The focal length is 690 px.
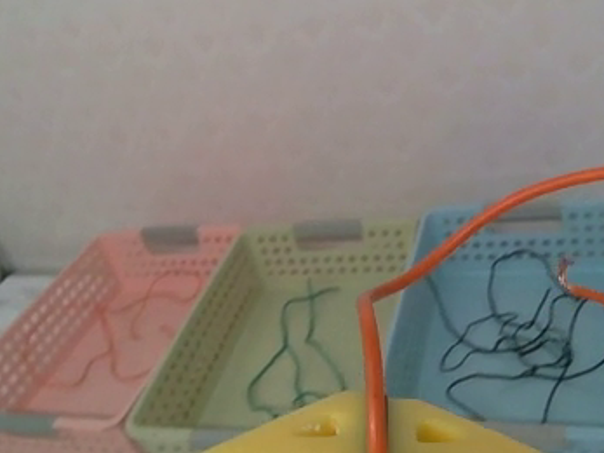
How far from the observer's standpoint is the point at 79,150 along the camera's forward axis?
0.901 meters

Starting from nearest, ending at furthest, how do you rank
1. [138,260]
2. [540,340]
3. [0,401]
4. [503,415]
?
[503,415], [540,340], [0,401], [138,260]

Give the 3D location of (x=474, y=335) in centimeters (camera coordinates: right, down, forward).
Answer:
(17.0, 10.7, 67.5)

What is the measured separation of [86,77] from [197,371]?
37.5 centimetres

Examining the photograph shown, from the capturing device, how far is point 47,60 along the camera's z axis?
0.830 meters

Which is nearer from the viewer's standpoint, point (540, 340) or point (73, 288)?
point (540, 340)

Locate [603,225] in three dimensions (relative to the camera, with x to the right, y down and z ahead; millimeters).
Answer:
(307, 0, 676)

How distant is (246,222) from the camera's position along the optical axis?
88.0 cm

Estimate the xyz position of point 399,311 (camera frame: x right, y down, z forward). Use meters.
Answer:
(0.088, 0.075, 0.617)

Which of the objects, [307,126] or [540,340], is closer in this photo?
[540,340]

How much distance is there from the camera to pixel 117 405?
2.431 feet

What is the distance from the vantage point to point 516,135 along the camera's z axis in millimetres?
687

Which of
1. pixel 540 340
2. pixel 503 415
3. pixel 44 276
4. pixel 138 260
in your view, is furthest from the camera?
pixel 44 276

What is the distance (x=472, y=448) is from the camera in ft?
0.248

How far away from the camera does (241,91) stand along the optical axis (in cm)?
76.2

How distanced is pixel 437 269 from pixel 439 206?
0.239 feet

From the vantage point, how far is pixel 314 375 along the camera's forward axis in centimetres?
69.5

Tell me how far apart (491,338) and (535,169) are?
0.184 m

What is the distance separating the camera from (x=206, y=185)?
2.836 ft

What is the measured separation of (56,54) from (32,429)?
42.3 centimetres

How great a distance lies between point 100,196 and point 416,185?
43.1 centimetres

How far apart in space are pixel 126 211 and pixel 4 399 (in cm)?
28.2
